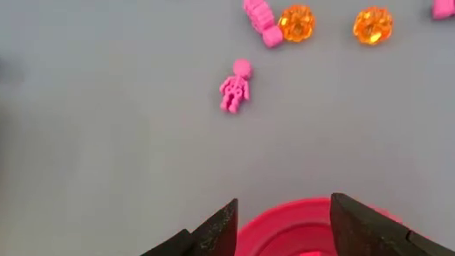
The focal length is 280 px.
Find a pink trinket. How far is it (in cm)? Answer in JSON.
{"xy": [234, 88], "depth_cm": 18.0}
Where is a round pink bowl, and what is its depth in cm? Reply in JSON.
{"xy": [288, 232], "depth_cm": 17.1}
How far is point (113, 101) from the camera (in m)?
0.197
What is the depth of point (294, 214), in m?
0.158
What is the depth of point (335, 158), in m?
0.179
